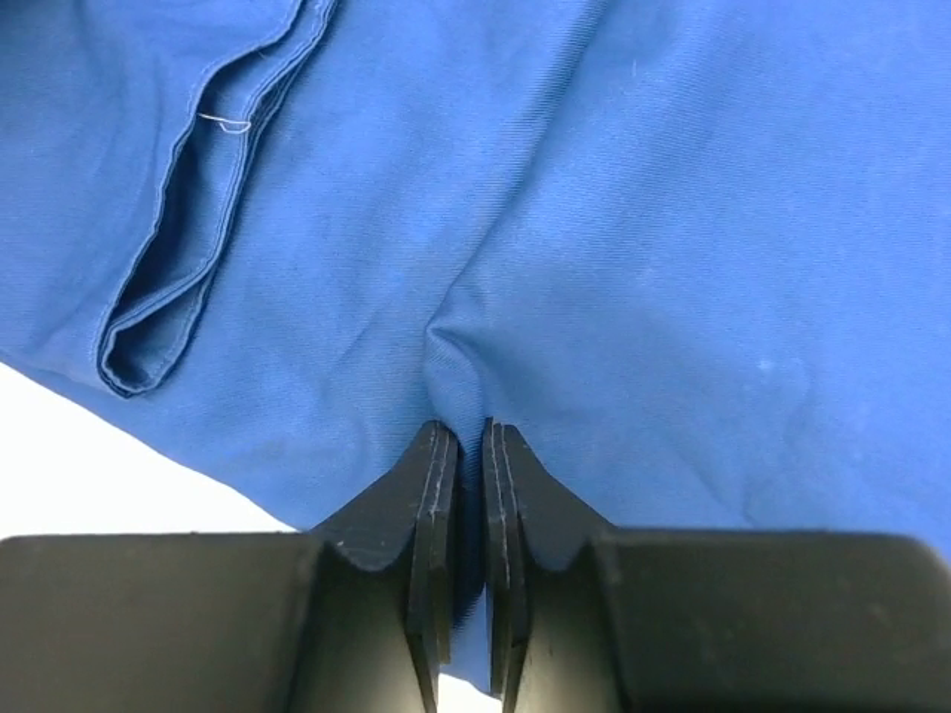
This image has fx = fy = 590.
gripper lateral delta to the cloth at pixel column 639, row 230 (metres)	right 0.052
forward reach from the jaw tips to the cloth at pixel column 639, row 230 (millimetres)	57
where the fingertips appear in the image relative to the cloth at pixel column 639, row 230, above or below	below
